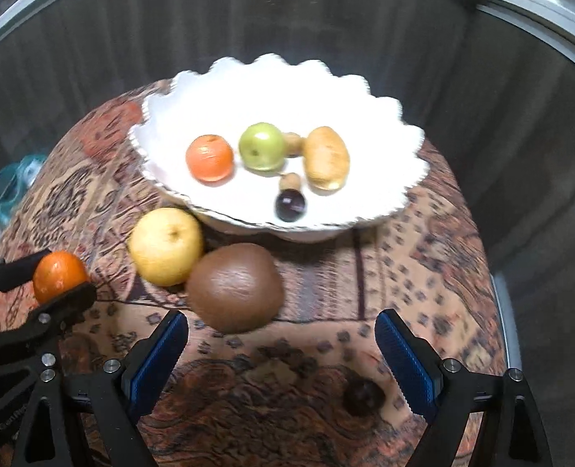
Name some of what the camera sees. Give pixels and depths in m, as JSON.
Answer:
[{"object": "tan oblong fruit", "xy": [326, 157], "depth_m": 0.225}, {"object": "brown kiwi-like fruit", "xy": [235, 286], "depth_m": 0.146}, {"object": "yellow round fruit", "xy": [165, 247], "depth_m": 0.144}, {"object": "green apple", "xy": [261, 147], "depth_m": 0.219}, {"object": "dark plum", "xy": [289, 204], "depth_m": 0.204}, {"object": "white scalloped bowl", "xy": [319, 91], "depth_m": 0.300}]

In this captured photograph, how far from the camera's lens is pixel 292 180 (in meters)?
0.220

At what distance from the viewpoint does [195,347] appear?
0.524 feet

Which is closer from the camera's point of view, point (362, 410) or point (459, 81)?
point (362, 410)

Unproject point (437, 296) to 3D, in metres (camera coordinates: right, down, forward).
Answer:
(0.132, 0.054, 0.193)

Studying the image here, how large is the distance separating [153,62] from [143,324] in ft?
1.695

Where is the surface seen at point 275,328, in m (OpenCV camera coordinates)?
(-0.008, 0.068, 0.176)

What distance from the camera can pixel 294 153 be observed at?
256mm

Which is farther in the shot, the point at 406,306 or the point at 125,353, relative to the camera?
the point at 406,306

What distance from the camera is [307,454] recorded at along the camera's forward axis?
12.5 cm

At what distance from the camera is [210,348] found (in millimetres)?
162

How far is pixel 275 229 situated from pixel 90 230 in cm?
18.6

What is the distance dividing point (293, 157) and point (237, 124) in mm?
87

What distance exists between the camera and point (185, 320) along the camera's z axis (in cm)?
10.4

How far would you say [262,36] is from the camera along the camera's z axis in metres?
0.373

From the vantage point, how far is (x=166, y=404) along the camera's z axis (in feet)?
0.436

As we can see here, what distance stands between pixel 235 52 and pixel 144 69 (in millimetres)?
205

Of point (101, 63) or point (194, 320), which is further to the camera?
point (101, 63)
